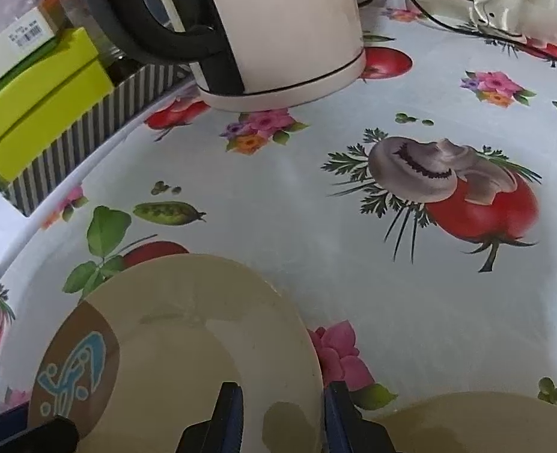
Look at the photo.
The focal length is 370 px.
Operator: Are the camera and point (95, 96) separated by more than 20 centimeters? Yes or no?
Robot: Yes
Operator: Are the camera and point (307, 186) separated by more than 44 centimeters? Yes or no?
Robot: No
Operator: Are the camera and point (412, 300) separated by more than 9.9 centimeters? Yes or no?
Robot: Yes
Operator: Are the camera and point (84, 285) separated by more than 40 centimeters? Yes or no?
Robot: No
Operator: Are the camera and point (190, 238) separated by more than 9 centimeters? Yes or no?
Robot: Yes
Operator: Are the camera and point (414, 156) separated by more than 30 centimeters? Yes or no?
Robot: No
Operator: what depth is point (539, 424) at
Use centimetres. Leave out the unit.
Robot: 8.9
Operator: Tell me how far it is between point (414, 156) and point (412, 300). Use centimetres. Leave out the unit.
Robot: 9.3
